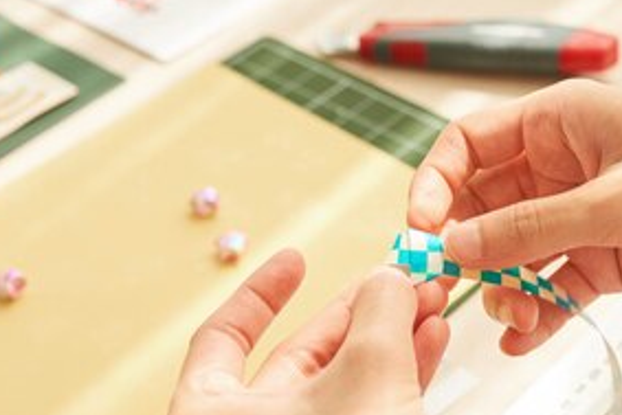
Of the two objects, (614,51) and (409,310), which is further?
(614,51)

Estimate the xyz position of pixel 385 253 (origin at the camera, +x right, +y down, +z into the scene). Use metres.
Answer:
(0.05, 0.03, 0.74)

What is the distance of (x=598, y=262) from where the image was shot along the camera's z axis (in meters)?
0.72

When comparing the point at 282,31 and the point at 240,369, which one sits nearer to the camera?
the point at 240,369

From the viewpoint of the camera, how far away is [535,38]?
34.0 inches

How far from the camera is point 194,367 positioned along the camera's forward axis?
57 cm

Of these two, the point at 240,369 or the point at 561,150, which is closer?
the point at 240,369

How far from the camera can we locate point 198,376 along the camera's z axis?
0.56 metres

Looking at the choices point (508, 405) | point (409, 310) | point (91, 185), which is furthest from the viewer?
point (91, 185)

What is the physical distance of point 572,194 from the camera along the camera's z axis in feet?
2.10

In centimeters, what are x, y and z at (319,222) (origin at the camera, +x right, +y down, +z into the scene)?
(1, 1, 77)

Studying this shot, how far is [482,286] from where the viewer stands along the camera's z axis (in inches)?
28.0

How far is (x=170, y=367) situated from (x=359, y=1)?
0.40 metres

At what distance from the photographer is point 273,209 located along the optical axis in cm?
78

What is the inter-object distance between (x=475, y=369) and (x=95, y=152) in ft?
1.04

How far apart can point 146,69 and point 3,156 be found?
13 cm

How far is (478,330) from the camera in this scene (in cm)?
71

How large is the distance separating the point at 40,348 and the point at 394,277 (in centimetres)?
24

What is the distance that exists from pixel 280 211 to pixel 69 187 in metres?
0.14

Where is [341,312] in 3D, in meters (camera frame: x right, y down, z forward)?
(0.02, 0.05, 0.59)

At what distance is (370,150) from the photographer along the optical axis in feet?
2.69

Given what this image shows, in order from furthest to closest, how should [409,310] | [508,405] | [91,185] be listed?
[91,185] → [508,405] → [409,310]

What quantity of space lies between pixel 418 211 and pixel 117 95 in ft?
1.01
